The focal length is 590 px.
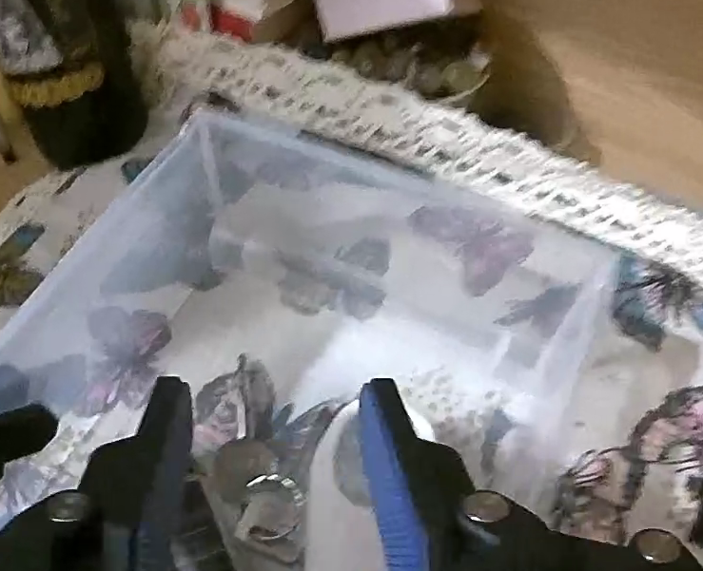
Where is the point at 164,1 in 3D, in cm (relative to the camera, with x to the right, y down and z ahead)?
(-9.9, -15.5, 28.1)

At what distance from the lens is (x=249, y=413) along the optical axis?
21.9 centimetres

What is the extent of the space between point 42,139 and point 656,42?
35.4 cm

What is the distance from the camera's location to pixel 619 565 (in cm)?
6.9

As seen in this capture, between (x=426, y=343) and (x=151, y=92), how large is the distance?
0.23 m

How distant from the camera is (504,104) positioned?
0.35 metres

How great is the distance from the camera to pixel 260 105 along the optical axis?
0.30 meters

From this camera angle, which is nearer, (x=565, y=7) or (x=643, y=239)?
(x=643, y=239)

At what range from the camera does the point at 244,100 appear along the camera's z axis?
0.30 meters

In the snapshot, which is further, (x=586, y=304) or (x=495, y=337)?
(x=495, y=337)

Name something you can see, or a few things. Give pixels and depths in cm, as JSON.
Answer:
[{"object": "keys", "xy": [268, 495], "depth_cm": 19.9}, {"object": "bin", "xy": [59, 290], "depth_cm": 16.5}]

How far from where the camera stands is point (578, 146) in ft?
1.14

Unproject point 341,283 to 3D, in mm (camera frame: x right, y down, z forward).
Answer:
(-5, -1, 258)

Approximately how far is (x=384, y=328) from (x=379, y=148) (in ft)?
0.32

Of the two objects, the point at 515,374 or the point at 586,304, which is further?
the point at 515,374

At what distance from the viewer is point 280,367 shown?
0.23 metres

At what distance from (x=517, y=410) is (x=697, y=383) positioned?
0.309 ft

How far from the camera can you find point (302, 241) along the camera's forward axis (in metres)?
0.25
